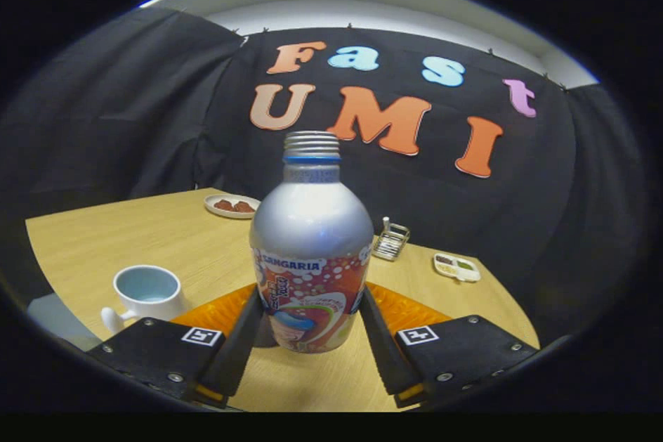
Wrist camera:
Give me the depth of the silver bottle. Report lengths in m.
0.101 m

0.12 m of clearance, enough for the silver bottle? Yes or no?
yes

